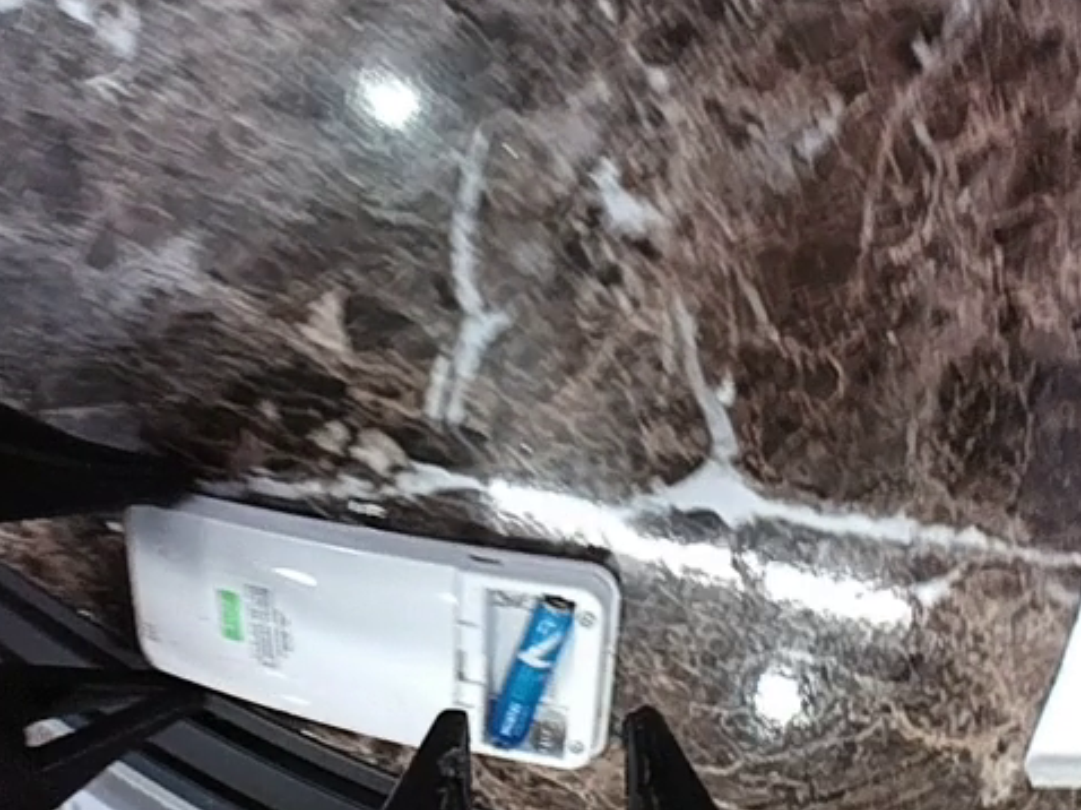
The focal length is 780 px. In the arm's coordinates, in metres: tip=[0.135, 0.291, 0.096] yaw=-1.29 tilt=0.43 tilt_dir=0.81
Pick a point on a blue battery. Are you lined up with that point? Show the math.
Blue battery: at (548, 630)
Spot straight below the gripper: (633, 540)
Gap right in the picture ~ -0.017 m
Gap up in the picture ~ -0.018 m
Picture right, in the arm's axes = (cos(yaw), sin(yaw)) = (cos(-1.29), sin(-1.29)) = (0.277, -0.961)
Picture up, in the arm's axes = (-sin(yaw), cos(yaw)) = (0.961, 0.277)
Move = gap right * picture right + gap up * picture up = -0.017 * (0.277, -0.961) + (-0.018) * (0.961, 0.277) = (-0.022, 0.011) m
Target = tip + move = (0.135, 0.291) + (-0.022, 0.011) = (0.113, 0.302) m
Distance to move = sqrt((-0.022)**2 + 0.011**2) = 0.025 m
Lined up (within 0.02 m)? 0.025 >= 0.02, so no
